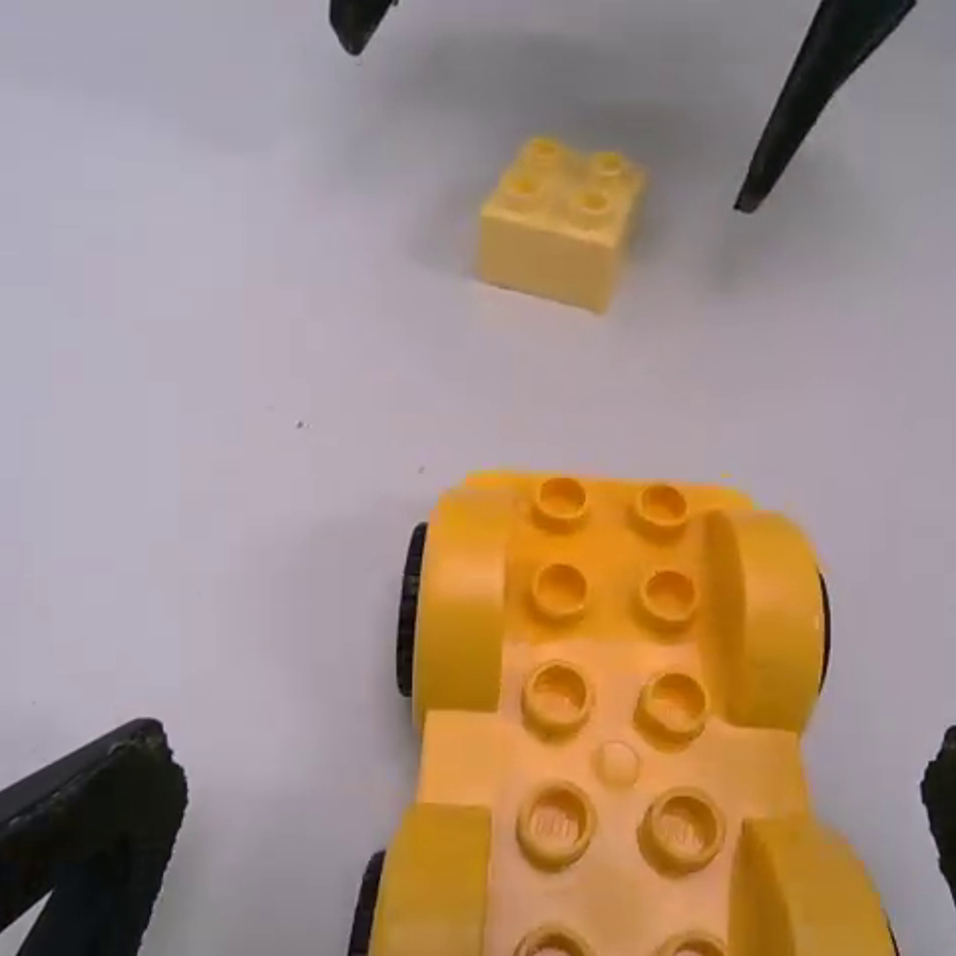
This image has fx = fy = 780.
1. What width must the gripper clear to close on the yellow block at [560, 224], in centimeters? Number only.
3.2
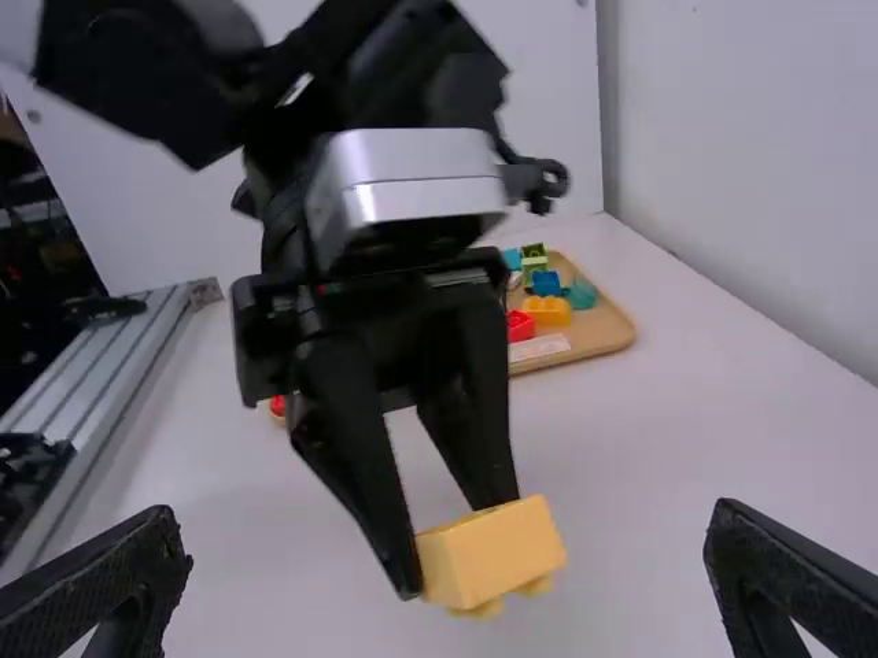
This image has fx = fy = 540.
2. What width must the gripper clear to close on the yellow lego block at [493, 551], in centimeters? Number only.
2.1
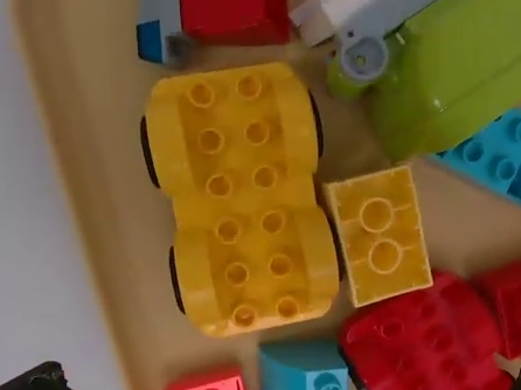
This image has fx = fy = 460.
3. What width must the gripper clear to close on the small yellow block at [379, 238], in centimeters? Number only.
3.1
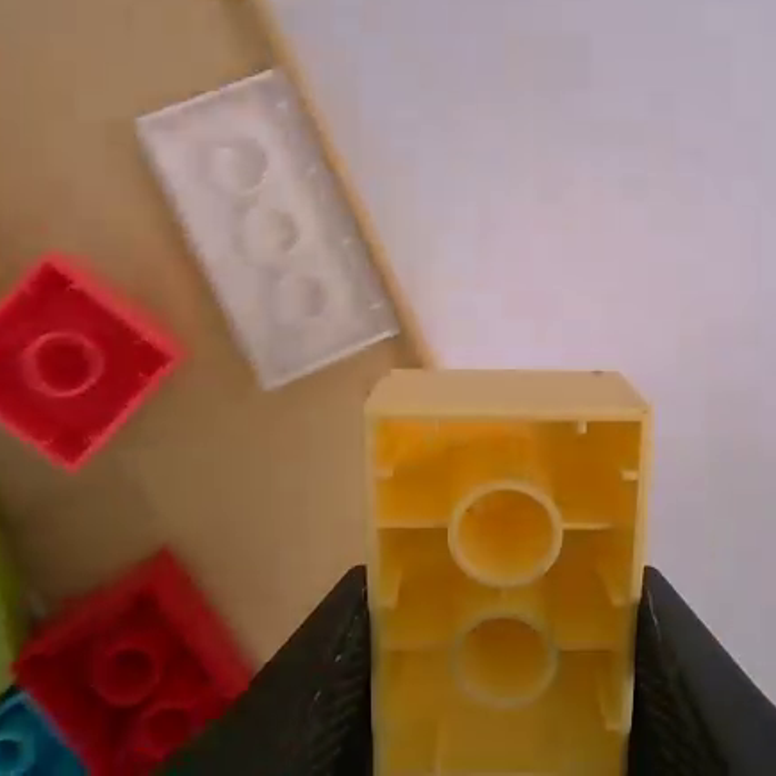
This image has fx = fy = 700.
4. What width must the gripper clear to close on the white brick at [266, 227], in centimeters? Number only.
3.4
